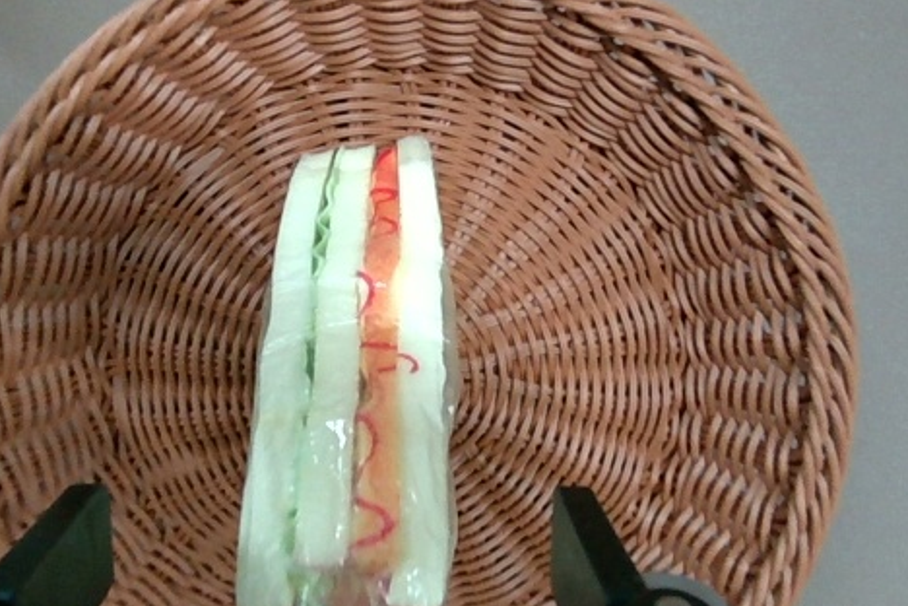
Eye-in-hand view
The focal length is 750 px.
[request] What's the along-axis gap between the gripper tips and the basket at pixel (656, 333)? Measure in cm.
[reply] approximately 11.6 cm
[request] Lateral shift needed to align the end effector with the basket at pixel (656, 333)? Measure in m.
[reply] 0.110 m to the right
